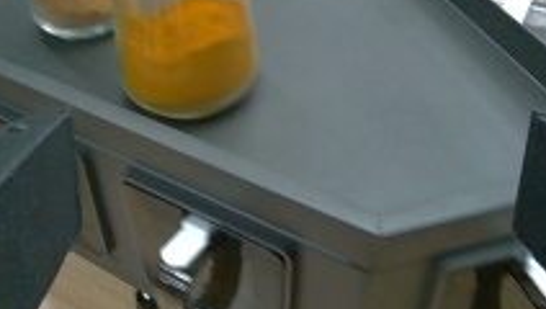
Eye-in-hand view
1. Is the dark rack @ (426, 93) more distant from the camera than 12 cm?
yes
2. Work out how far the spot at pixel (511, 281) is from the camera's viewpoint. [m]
0.203 m
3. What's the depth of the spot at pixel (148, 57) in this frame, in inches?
9.0 in
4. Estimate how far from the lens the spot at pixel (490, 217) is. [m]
0.188 m
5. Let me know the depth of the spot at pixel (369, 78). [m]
0.272 m
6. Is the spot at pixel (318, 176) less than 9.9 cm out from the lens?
no
